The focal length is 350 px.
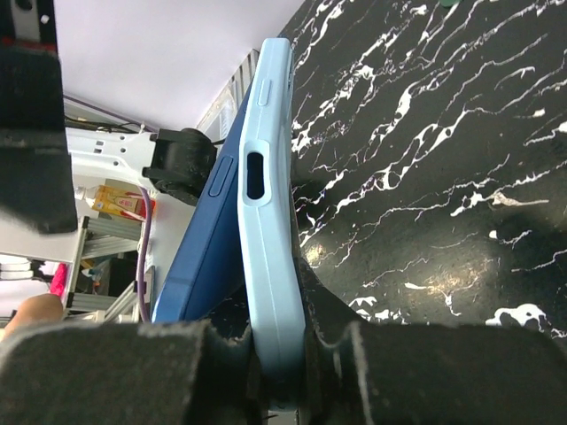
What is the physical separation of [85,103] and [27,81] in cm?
65.5

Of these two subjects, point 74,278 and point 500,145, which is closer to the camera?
point 500,145

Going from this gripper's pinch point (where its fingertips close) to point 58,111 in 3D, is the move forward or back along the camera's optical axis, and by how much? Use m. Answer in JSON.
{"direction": "forward", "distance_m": 0.022}

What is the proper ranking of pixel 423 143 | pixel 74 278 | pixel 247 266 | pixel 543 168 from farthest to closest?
pixel 74 278, pixel 423 143, pixel 543 168, pixel 247 266

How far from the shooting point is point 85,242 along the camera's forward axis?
7.682ft

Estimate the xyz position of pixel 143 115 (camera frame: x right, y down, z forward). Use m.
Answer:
(-0.318, -0.224, 0.767)

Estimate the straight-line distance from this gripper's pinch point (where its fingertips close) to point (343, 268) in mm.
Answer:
211

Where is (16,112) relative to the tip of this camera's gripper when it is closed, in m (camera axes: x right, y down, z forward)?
(-0.126, -0.069, 0.013)

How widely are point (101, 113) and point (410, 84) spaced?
64.9 cm

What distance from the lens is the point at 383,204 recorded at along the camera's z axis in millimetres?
329

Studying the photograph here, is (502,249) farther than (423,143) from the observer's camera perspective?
No

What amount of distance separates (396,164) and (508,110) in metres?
0.099

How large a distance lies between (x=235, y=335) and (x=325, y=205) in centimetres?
33.1

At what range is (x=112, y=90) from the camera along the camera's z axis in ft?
2.299

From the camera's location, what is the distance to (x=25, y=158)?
0.500 ft

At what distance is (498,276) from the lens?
0.774 ft

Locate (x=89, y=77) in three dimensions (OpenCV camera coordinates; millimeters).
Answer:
(-384, -270, 669)

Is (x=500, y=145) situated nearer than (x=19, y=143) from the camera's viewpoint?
No

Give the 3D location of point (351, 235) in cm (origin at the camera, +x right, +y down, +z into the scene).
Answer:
(6.5, 2.0, 35.2)

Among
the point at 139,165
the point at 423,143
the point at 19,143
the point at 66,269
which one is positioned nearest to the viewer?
the point at 19,143

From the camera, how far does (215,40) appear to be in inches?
25.14

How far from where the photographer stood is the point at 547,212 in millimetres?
222

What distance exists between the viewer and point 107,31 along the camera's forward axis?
0.597 meters

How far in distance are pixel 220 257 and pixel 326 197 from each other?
310 mm

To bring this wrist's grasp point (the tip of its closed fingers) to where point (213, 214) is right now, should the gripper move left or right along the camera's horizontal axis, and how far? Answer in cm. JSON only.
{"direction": "left", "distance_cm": 1.8}

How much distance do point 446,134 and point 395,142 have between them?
0.053 metres

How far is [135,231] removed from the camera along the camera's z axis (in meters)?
2.402
